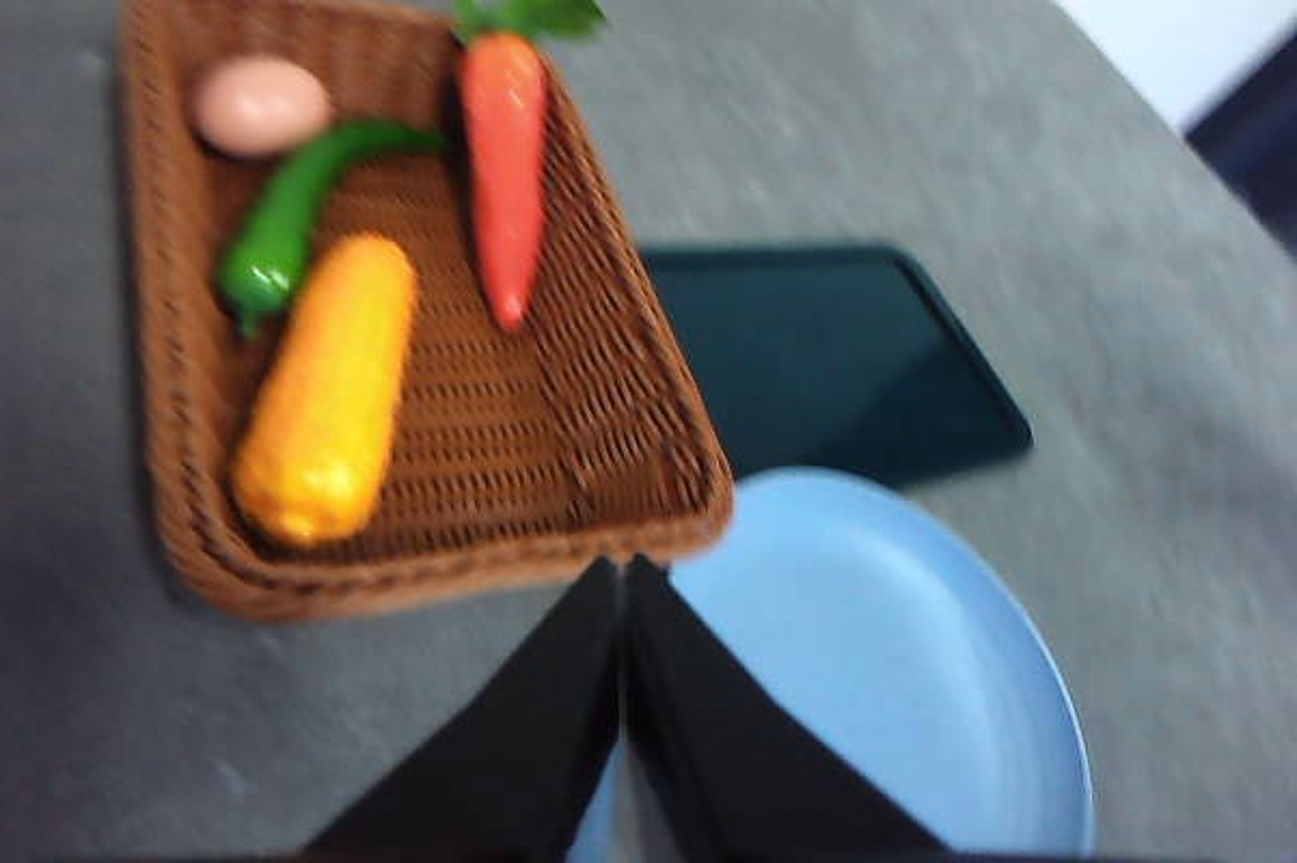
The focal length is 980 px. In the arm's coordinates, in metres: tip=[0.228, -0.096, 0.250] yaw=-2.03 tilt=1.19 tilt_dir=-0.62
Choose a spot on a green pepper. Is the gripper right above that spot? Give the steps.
Green pepper: at (296, 214)
Where the gripper would land: below the image
Error right in the image: about -0.072 m
Error up in the image: about 0.250 m
Image right, in the arm's axes = (cos(yaw), sin(yaw)) = (cos(-2.03), sin(-2.03)) = (-0.443, -0.896)
Image up, in the arm's axes = (-sin(yaw), cos(yaw)) = (0.896, -0.443)
Move = error right * image right + error up * image up = -0.072 * (-0.443, -0.896) + 0.250 * (0.896, -0.443) = (0.256, -0.046) m
New position = tip + move = (0.228, -0.096) + (0.256, -0.046) = (0.484, -0.142) m
Length of the move = sqrt(0.256^2 + (-0.046)^2) = 0.260 m
Lined up (within 0.02 m)? 0.260 >= 0.02, so no
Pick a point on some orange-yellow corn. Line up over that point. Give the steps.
Orange-yellow corn: at (329, 387)
Where the gripper would land: below the image
Error right in the image: about -0.042 m
Error up in the image: about 0.160 m
Image right, in the arm's axes = (cos(yaw), sin(yaw)) = (cos(-2.03), sin(-2.03)) = (-0.443, -0.896)
Image up, in the arm's axes = (-sin(yaw), cos(yaw)) = (0.896, -0.443)
Move = error right * image right + error up * image up = -0.042 * (-0.443, -0.896) + 0.160 * (0.896, -0.443) = (0.162, -0.033) m
New position = tip + move = (0.228, -0.096) + (0.162, -0.033) = (0.390, -0.129) m
Length of the move = sqrt(0.162^2 + (-0.033)^2) = 0.165 m
Lined up before moving (within 0.02 m)? 0.165 >= 0.02, so no
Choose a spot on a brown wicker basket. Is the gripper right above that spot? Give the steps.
Brown wicker basket: at (629, 454)
Where the gripper would land: below the image
Error right in the image: about 0.077 m
Error up in the image: about 0.185 m
Image right, in the arm's axes = (cos(yaw), sin(yaw)) = (cos(-2.03), sin(-2.03)) = (-0.443, -0.896)
Image up, in the arm's axes = (-sin(yaw), cos(yaw)) = (0.896, -0.443)
Move = error right * image right + error up * image up = 0.077 * (-0.443, -0.896) + 0.185 * (0.896, -0.443) = (0.132, -0.151) m
New position = tip + move = (0.228, -0.096) + (0.132, -0.151) = (0.360, -0.247) m
Length of the move = sqrt(0.132^2 + (-0.151)^2) = 0.201 m
Lined up (within 0.02 m)? 0.201 >= 0.02, so no
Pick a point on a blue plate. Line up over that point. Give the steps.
Blue plate: at (888, 646)
Where the gripper would land: below the image
Error right in the image: about 0.221 m
Error up in the image: about 0.154 m
Image right, in the arm's axes = (cos(yaw), sin(yaw)) = (cos(-2.03), sin(-2.03)) = (-0.443, -0.896)
Image up, in the arm's axes = (-sin(yaw), cos(yaw)) = (0.896, -0.443)
Move = error right * image right + error up * image up = 0.221 * (-0.443, -0.896) + 0.154 * (0.896, -0.443) = (0.040, -0.266) m
New position = tip + move = (0.228, -0.096) + (0.040, -0.266) = (0.268, -0.362) m
Length of the move = sqrt(0.040^2 + (-0.266)^2) = 0.269 m
Lined up before moving (within 0.02 m)? 0.269 >= 0.02, so no
